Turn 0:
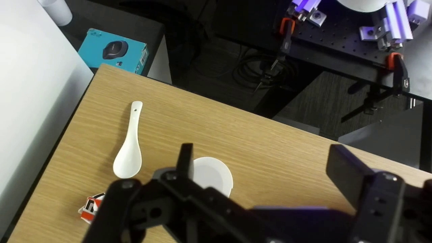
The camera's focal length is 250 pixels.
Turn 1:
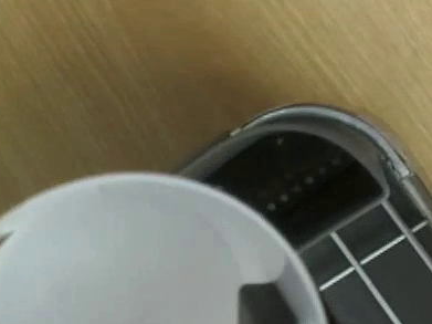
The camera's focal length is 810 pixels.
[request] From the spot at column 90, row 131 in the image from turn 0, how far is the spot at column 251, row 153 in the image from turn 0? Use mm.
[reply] Approximately 279 millimeters.
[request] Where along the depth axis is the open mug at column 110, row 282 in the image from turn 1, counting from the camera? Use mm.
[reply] Approximately 195 millimeters.
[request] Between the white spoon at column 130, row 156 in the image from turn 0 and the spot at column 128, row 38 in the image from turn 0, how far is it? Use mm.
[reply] Approximately 375 millimeters.
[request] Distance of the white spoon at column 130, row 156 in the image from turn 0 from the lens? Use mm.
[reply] Approximately 409 millimeters.
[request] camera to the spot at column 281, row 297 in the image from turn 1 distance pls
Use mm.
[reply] Approximately 160 millimeters.
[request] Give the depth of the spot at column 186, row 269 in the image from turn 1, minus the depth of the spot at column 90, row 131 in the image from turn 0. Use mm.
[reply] -223 millimeters.
